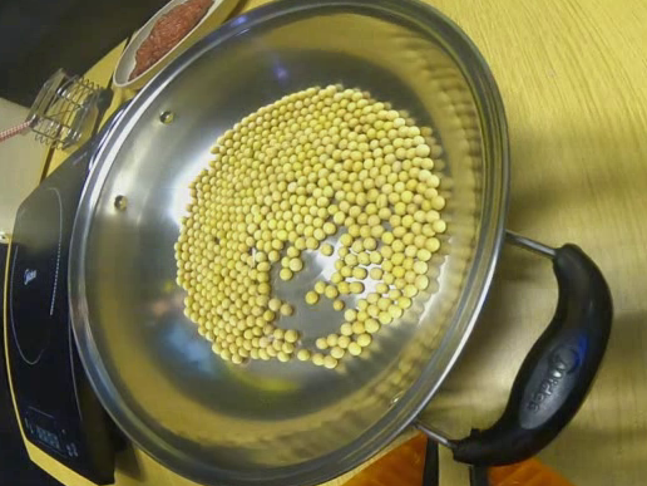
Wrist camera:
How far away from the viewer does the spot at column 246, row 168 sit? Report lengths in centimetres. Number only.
25.3
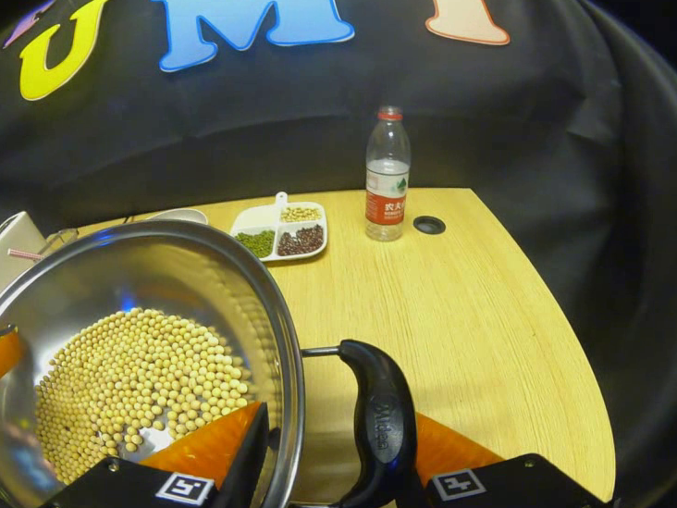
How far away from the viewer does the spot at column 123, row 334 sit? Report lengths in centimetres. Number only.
17.1
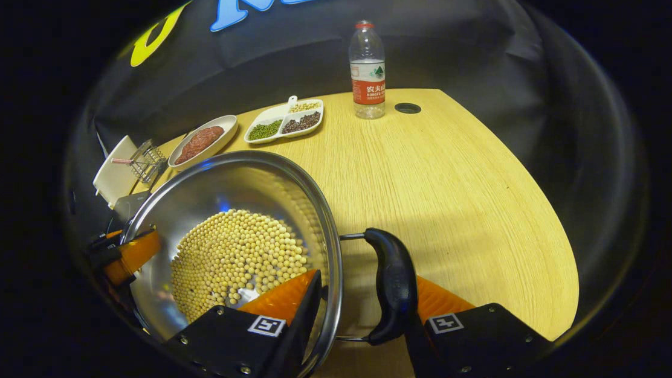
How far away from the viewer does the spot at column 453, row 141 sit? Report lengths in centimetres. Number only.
25.3
